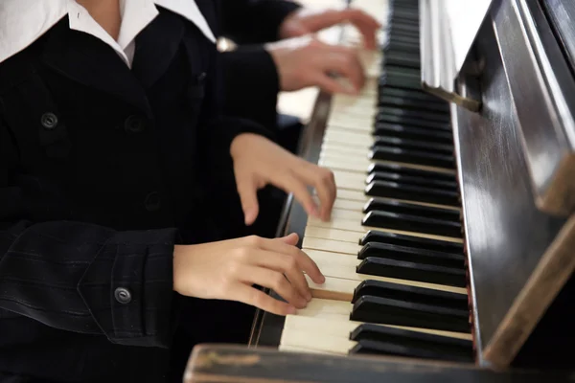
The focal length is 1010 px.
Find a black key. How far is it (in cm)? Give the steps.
Pixel: (409, 344)
Edges: (350, 337), (472, 351)
Size in pixels = sqrt((472 - 350)^2 + (351 - 337)^2) = 123 px
Real size ≈ 9.5 cm
Depth = focal length * real size / size in pixels = 1010 * 9.5 / 123 = 78.0 cm
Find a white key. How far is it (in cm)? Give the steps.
Pixel: (333, 330)
Edges: (284, 330), (470, 334)
Size in pixels = sqrt((470 - 284)^2 + (334 - 330)^2) = 186 px
Real size ≈ 14.5 cm
Depth = focal length * real size / size in pixels = 1010 * 14.5 / 186 = 78.7 cm
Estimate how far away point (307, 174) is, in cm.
97.9
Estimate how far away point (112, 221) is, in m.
0.99
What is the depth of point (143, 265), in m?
0.84
